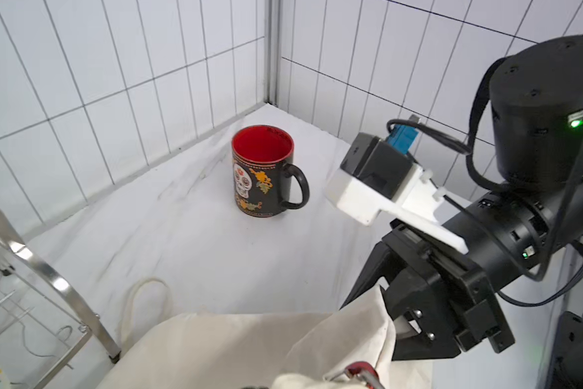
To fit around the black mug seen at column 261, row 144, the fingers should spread 9.4cm.
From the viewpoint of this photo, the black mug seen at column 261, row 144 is 57.8cm away.
